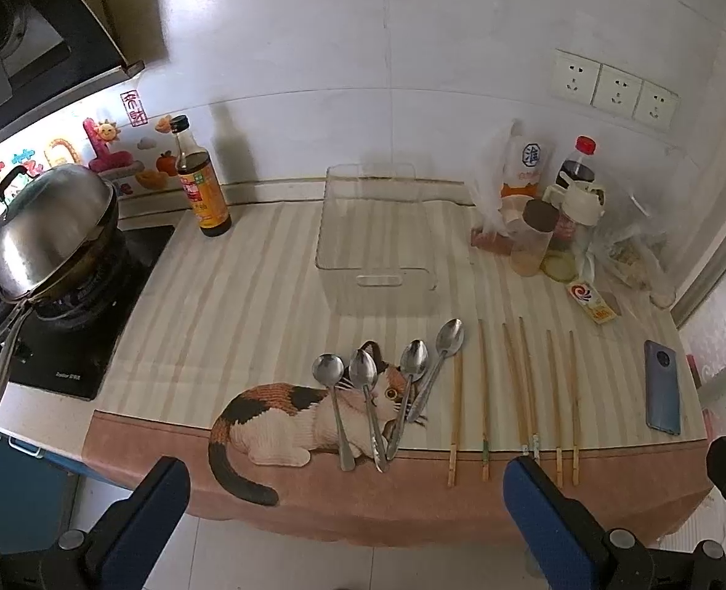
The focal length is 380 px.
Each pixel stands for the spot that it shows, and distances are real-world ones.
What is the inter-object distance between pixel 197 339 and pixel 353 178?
377 mm

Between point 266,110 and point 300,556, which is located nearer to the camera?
point 266,110

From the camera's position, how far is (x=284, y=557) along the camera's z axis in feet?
2.959

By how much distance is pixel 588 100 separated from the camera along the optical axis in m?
0.456

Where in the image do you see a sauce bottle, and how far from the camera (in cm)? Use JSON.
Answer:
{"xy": [202, 183], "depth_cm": 57.5}

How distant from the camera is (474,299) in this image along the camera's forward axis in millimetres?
534

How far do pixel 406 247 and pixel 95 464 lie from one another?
580 millimetres

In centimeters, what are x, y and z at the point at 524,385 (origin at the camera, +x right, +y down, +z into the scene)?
(20.9, 11.0, 44.4)

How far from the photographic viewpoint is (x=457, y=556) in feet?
2.872

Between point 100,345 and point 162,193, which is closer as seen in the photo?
point 100,345

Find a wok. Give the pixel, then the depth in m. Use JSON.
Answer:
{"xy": [48, 226], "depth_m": 0.443}

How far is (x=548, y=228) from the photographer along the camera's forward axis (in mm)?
481

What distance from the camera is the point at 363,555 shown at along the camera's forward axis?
2.948 feet

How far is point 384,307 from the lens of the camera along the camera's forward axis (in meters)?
0.511

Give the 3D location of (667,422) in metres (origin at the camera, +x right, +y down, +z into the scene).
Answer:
(0.433, 0.159, 0.381)

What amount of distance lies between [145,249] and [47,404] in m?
0.352

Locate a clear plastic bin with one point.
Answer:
(374, 244)

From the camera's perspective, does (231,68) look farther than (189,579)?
No

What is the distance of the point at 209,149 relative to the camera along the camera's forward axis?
62.4cm

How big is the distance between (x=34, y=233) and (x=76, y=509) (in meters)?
1.147
